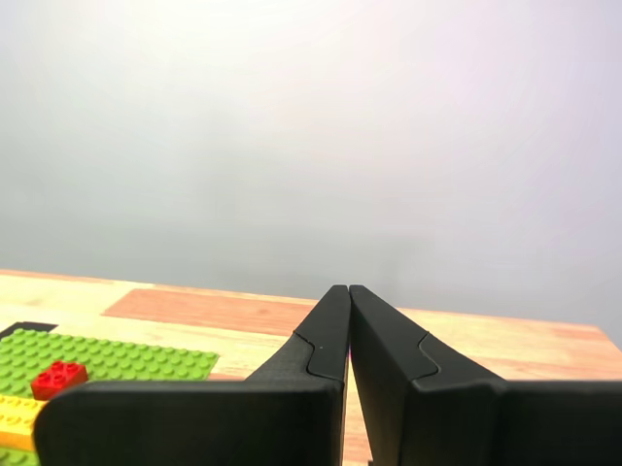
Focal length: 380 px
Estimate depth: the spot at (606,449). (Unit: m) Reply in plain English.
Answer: The range from the camera to the spot at (606,449) is 0.037 metres.
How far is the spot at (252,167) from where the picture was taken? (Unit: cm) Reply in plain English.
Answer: The depth of the spot at (252,167) is 99.5 centimetres.
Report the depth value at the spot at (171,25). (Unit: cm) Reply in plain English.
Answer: From where the picture was taken, the spot at (171,25) is about 90.4 centimetres away.
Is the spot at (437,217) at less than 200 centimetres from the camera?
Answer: yep
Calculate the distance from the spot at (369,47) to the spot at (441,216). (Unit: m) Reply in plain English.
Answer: The distance from the spot at (369,47) to the spot at (441,216) is 0.441 metres.
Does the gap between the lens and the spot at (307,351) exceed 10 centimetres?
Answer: nope
